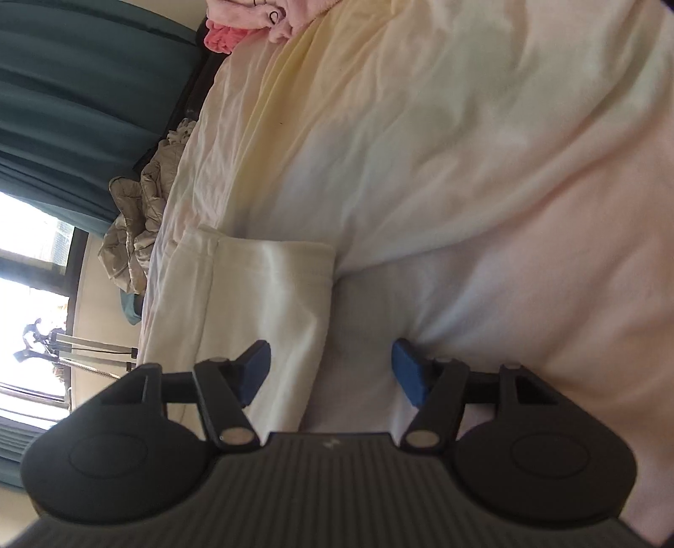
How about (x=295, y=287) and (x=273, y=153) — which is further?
(x=273, y=153)

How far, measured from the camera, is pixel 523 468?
0.042 meters

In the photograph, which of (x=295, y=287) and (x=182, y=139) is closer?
(x=295, y=287)

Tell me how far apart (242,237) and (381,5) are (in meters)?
0.265

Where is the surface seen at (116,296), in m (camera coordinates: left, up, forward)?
(1.143, -0.131, 1.406)

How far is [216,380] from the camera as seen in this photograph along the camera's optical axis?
8.0cm

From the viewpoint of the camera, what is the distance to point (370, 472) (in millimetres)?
49

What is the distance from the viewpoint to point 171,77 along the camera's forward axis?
4.307 feet

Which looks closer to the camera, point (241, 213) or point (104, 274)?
point (241, 213)

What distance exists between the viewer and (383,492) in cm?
4.4

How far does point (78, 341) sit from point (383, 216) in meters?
1.437

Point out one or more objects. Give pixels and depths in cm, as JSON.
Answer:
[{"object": "bed sheet", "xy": [464, 169], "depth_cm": 13.5}]

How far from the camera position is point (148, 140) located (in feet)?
4.260

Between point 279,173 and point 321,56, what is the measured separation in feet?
0.468

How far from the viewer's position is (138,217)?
1.031m

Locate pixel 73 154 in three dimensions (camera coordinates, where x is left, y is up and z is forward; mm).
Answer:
(1265, 577, 1079)

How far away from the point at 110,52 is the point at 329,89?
5.688 feet

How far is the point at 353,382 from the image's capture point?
0.157 metres
